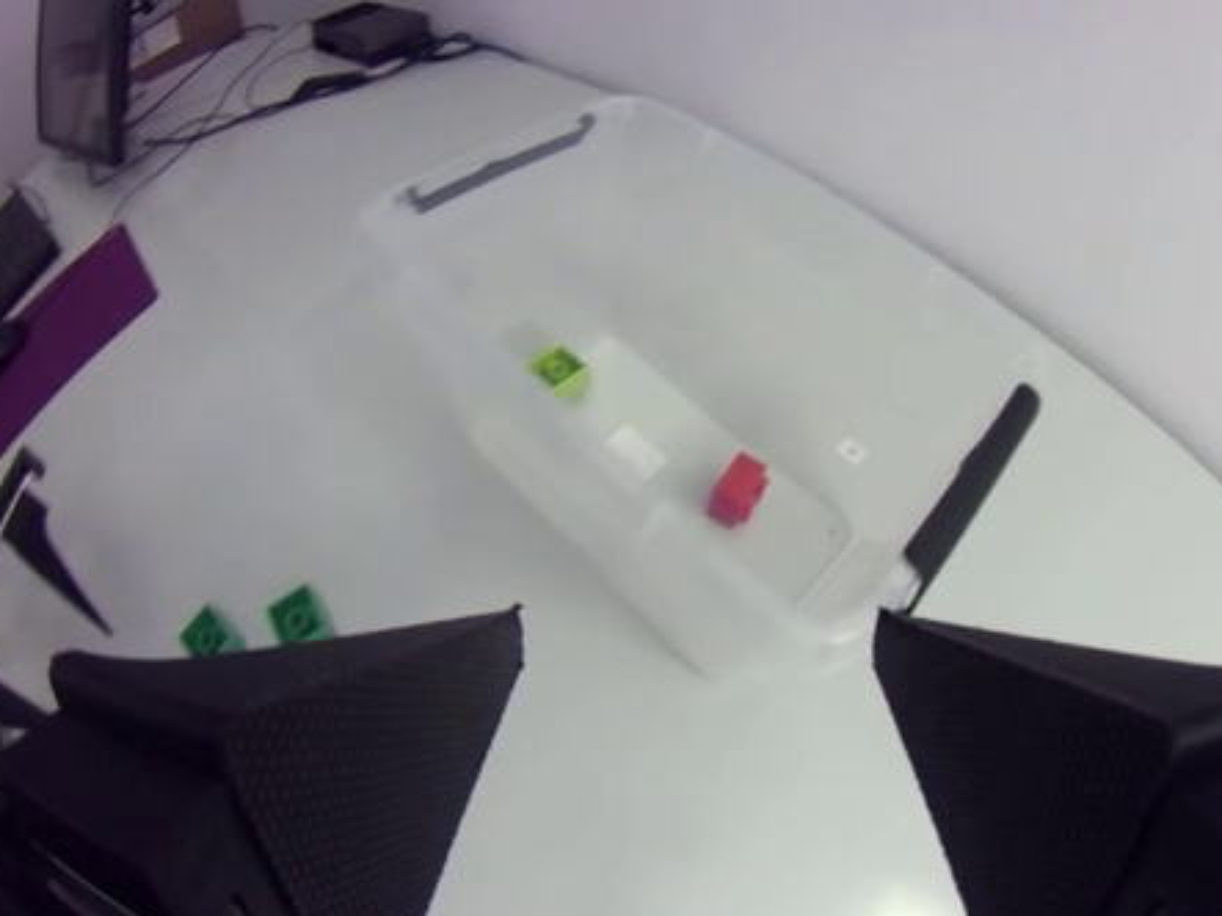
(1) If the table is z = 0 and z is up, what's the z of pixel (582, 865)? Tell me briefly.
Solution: Its height is 0.0 cm.
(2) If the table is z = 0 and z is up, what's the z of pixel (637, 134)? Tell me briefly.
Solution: Its height is 15.9 cm.
